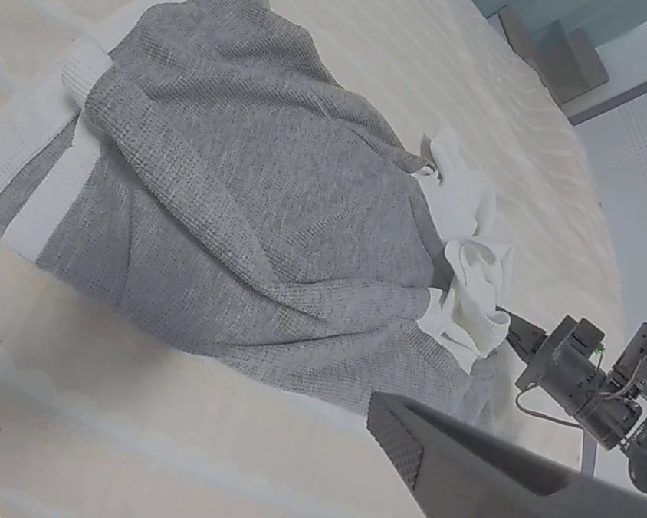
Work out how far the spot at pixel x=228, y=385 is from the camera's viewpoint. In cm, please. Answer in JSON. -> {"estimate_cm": 27.0}
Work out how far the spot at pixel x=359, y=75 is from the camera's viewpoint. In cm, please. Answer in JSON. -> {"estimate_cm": 48.1}
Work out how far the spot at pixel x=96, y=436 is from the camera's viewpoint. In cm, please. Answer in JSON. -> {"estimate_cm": 20.4}
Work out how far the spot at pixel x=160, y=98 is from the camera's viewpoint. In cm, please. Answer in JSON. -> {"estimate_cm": 26.1}
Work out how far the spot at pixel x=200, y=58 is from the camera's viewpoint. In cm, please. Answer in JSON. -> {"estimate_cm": 27.9}
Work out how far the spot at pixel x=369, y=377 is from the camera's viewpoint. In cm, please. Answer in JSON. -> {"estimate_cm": 35.8}
